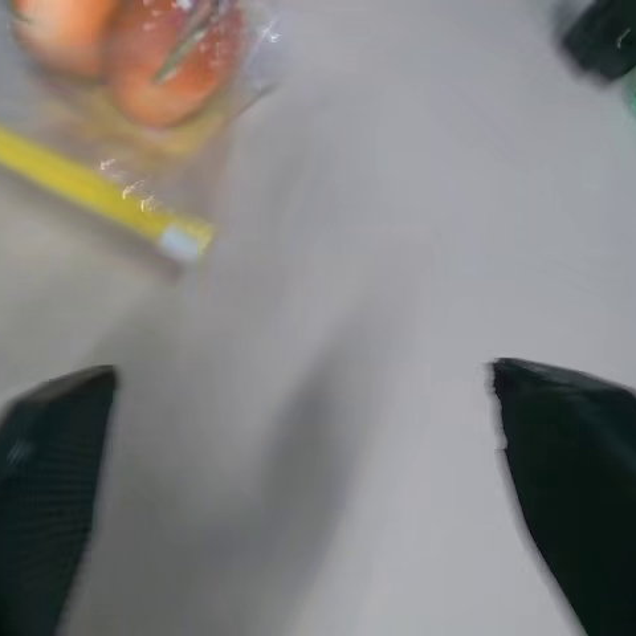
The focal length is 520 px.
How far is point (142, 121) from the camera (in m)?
0.196
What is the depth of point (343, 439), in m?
0.162
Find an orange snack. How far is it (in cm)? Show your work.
Position in the image: (62, 32)
Edge pixels: (19, 39), (104, 39)
Apparent size = 104 - 19 = 85 px
Actual size ≈ 3.1 cm
Depth = focal length * actual size / apparent size = 520 * 3.1 / 85 = 19.0 cm
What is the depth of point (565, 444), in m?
0.072
